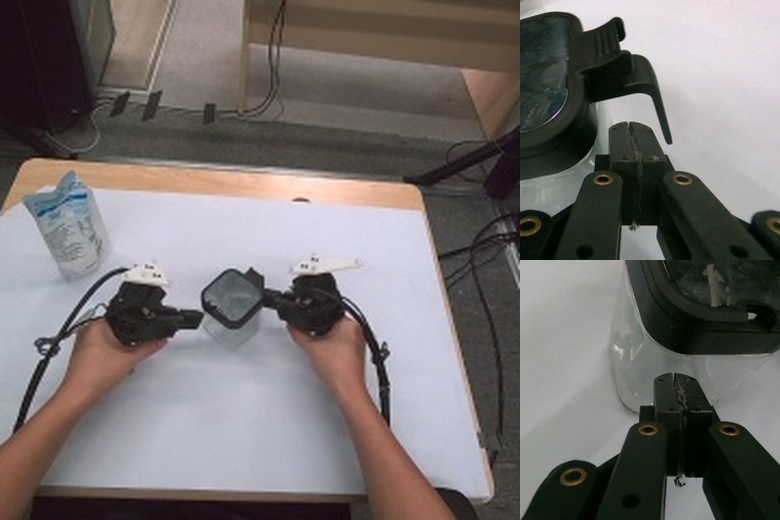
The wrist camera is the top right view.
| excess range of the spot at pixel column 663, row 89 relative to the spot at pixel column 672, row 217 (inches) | 4.8 |
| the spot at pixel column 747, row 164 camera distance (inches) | 5.9 |
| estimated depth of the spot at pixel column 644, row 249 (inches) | 4.9 |
